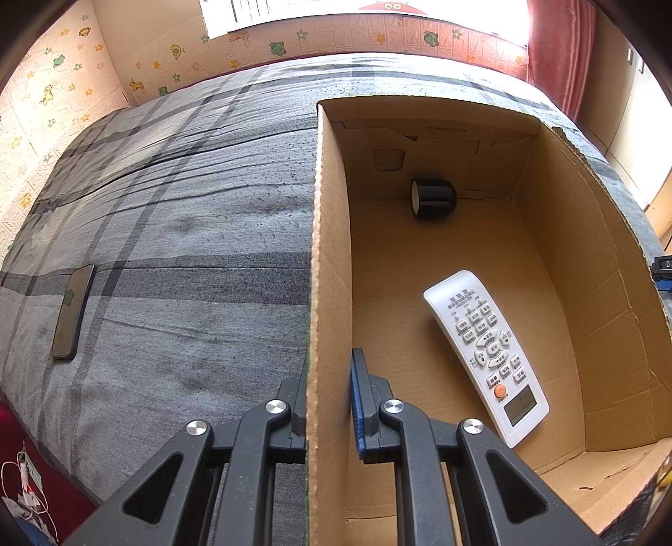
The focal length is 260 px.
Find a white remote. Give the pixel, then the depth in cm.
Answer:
[487,357], 14.6 cm

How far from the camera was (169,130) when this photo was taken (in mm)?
453

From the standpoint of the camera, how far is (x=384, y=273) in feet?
0.684

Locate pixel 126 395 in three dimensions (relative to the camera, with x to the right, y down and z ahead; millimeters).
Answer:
(-190, 97, 168)

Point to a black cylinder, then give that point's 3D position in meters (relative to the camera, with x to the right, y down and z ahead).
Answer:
(434, 197), at (0.093, -0.084, 0.211)

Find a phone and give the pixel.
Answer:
(72, 311)

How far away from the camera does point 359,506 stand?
4.98 inches

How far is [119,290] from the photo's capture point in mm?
232

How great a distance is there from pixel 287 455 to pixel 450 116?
0.247 meters

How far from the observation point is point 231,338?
0.635 ft

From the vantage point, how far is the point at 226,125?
0.408m

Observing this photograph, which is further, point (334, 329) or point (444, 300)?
point (444, 300)

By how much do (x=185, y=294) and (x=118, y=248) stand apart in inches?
7.04

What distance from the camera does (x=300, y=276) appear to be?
8.53 inches

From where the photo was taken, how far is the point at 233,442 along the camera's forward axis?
0.203 ft

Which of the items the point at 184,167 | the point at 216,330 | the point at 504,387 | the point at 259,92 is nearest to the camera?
the point at 504,387

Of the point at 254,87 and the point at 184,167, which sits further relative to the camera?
the point at 254,87

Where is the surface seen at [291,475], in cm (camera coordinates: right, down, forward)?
(-2.7, 12.3, 13.9)

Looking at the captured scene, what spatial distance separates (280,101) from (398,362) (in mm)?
538

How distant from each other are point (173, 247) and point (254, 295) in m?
0.135
